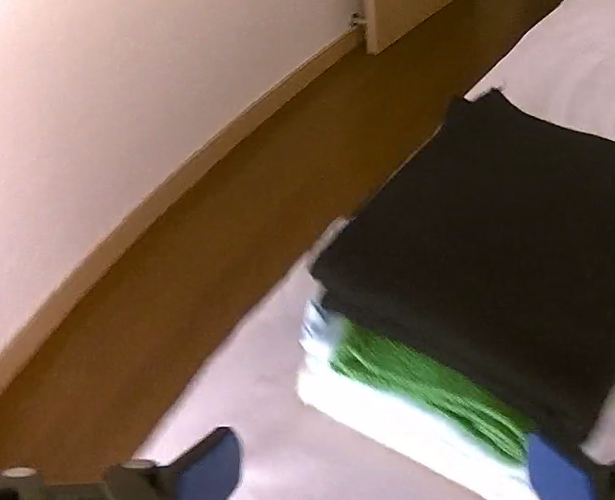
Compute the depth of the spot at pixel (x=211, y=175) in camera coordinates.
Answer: 59.9 in
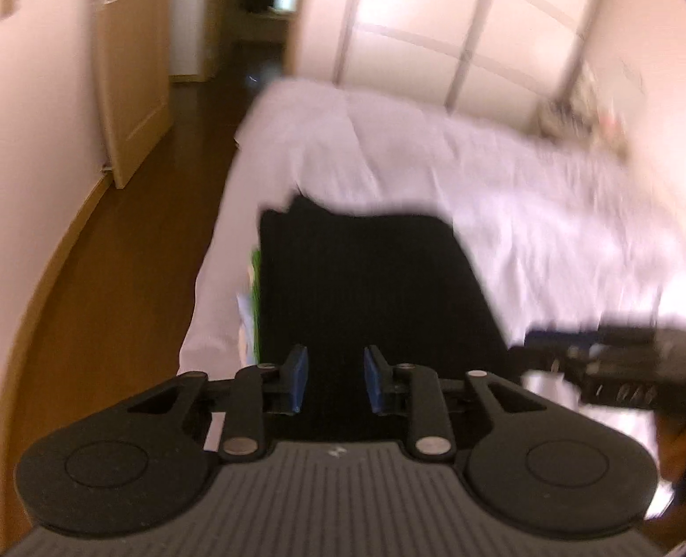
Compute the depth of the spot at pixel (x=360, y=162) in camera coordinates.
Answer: 26.6 in
